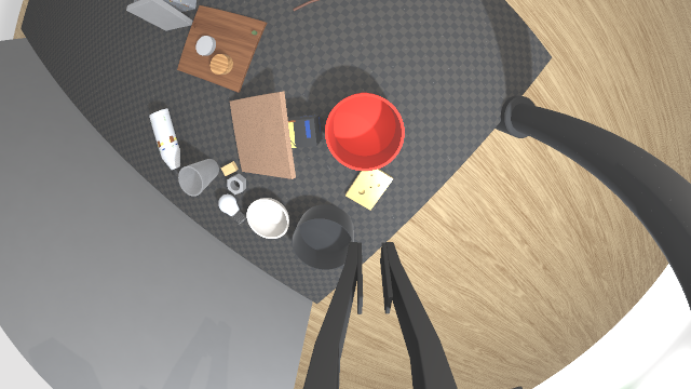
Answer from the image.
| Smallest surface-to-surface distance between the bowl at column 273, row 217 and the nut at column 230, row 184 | 3 cm |
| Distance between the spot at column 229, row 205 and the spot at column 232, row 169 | 8 cm |
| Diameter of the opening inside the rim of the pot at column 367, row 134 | 12 cm |
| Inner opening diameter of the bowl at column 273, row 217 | 9 cm |
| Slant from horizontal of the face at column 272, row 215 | 0° |
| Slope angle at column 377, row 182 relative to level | 1° |
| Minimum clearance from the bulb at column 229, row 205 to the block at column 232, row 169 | 4 cm |
